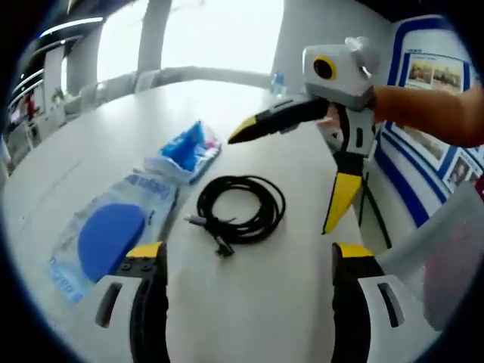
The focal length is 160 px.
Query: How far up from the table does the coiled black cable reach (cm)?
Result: 1.6 cm
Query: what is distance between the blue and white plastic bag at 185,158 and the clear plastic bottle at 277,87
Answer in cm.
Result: 126.3 cm
